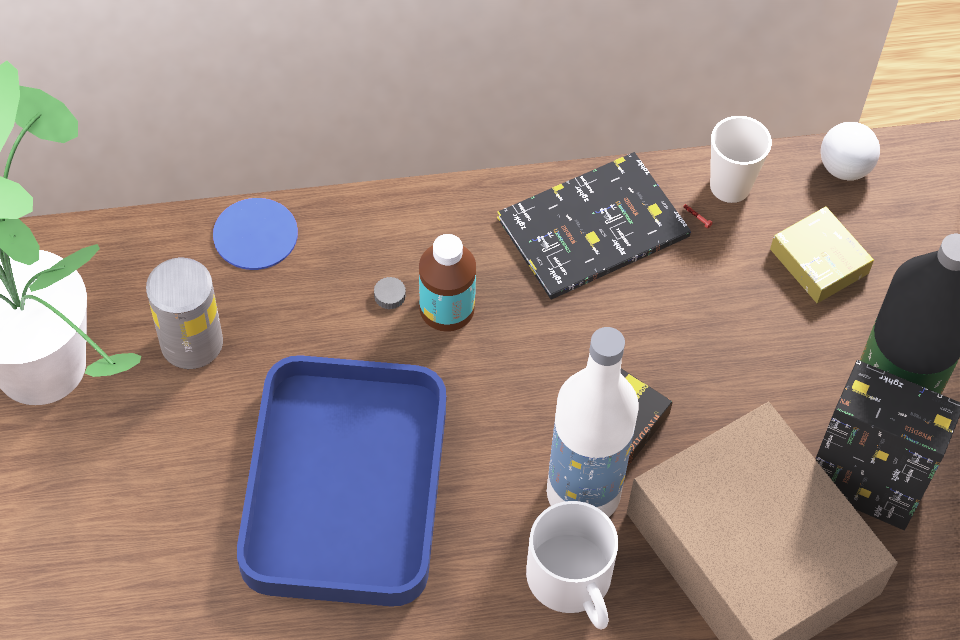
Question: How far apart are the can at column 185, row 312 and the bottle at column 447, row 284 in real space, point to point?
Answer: Approximately 27 centimeters.

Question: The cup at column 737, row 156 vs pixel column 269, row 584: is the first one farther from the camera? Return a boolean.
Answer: True

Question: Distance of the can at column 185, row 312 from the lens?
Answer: Approximately 184 centimeters.

